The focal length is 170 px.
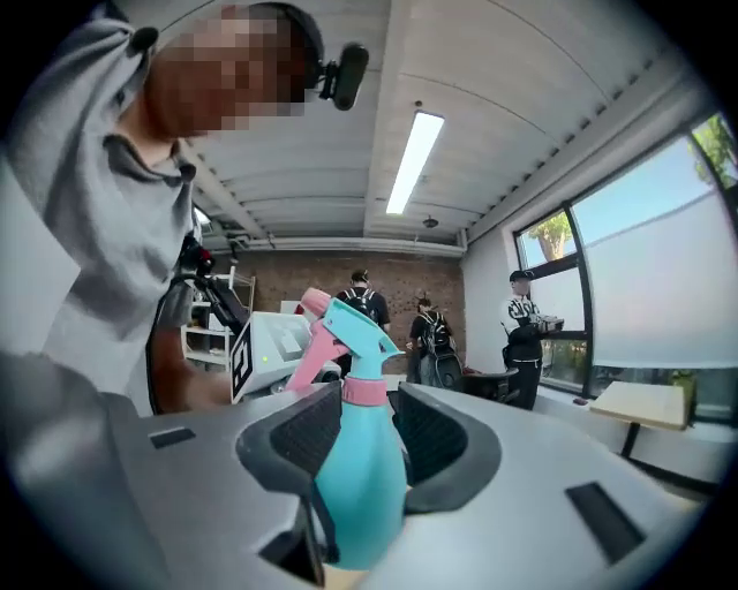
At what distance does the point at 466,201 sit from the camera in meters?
1.837

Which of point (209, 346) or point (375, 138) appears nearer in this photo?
point (375, 138)

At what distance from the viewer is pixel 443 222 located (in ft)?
7.713

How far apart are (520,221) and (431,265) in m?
1.704

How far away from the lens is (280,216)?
236.8cm

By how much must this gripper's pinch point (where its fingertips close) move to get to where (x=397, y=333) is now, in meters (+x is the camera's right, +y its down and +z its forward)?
(0.503, 0.518, 2.814)

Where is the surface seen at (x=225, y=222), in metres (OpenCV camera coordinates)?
(-2.434, -1.322, 2.341)

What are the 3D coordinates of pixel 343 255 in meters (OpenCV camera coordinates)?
(-0.447, -0.801, 3.024)

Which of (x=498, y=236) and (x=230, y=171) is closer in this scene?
(x=230, y=171)

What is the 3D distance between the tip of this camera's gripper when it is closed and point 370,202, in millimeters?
2078

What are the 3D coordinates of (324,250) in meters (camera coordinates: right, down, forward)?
(-0.777, -0.886, 2.993)

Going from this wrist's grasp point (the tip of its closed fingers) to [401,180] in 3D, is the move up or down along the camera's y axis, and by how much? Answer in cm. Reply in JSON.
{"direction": "up", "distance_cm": 108.4}

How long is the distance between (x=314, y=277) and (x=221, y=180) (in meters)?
1.964

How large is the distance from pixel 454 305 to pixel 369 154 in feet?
9.168

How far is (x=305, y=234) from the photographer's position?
2.891m

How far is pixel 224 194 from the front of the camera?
160.9 centimetres

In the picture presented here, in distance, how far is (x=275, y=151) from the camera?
1.279m

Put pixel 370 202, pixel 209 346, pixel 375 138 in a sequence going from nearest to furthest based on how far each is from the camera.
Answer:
pixel 375 138 → pixel 370 202 → pixel 209 346

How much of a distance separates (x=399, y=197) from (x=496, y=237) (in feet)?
5.877

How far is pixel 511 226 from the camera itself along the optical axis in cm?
184.0

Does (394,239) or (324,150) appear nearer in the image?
(324,150)

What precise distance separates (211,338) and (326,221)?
2.661 metres

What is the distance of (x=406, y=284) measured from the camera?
3081mm

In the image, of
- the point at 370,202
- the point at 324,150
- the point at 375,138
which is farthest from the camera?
the point at 370,202

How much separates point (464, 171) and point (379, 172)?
88.8 centimetres

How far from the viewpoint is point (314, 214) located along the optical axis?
92.94 inches

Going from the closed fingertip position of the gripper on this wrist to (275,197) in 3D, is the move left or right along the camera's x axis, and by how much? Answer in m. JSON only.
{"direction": "left", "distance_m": 1.228}
